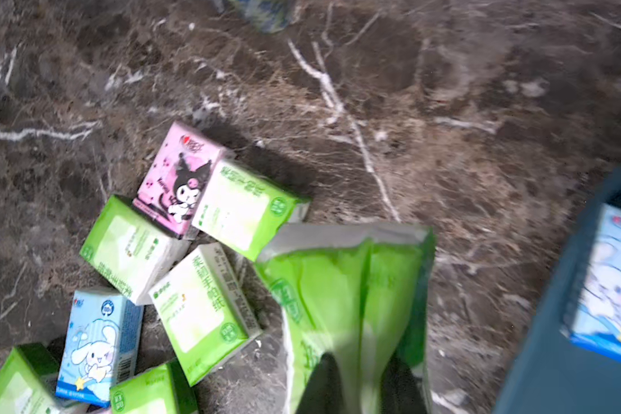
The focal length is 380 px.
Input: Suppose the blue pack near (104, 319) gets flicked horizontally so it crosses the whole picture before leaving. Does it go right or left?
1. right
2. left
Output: 1. right
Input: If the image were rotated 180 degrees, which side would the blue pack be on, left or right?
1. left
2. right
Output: 2. right
